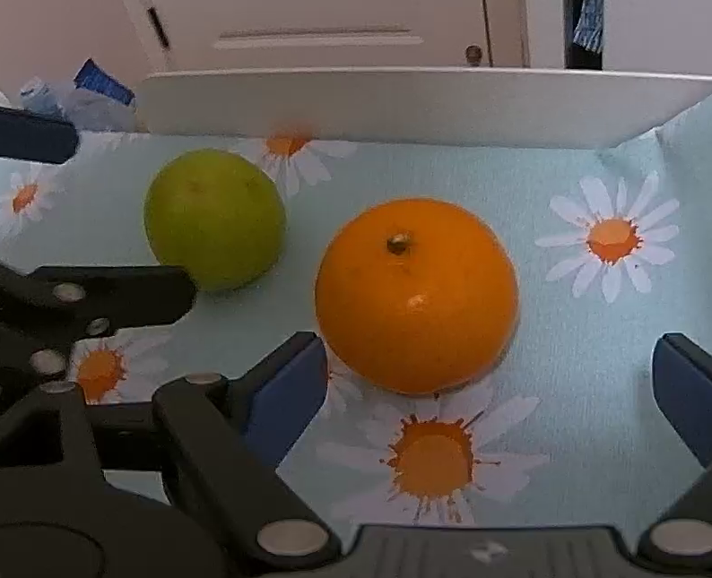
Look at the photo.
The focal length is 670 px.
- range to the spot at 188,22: 138.0 centimeters
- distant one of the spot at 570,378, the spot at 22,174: the spot at 22,174
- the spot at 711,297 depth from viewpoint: 18.2 centimeters
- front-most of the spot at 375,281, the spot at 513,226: the spot at 375,281
